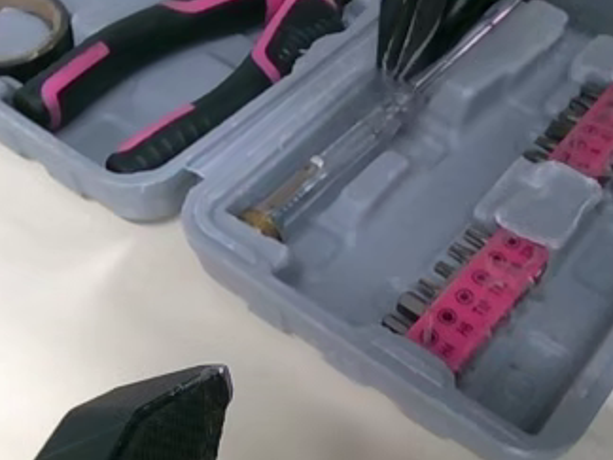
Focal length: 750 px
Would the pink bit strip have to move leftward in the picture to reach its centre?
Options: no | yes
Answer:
yes
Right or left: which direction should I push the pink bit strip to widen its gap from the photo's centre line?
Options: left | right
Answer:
right
